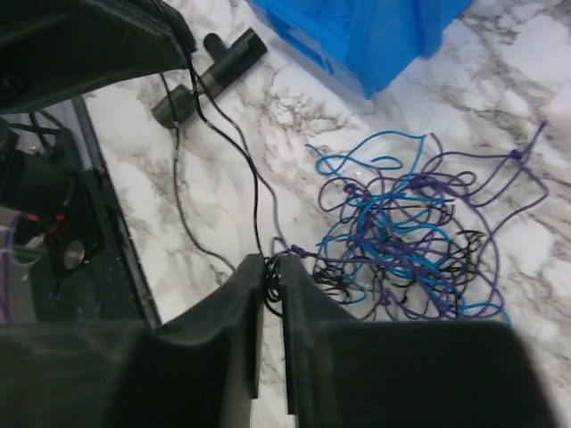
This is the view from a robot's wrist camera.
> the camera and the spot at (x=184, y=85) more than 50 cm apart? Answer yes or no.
No
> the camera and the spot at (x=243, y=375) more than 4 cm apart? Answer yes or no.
Yes
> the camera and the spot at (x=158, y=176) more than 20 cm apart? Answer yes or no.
Yes
